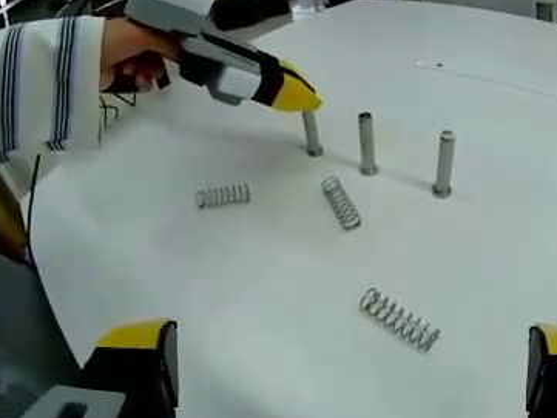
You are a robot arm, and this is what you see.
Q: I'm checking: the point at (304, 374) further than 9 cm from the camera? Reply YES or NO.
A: YES
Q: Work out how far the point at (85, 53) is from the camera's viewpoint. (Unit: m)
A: 0.188
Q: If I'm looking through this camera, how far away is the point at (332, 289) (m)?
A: 0.214
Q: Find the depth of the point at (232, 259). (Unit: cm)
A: 25.4
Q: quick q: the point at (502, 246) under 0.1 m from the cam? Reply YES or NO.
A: NO
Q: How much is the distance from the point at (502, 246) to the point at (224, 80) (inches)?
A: 9.4
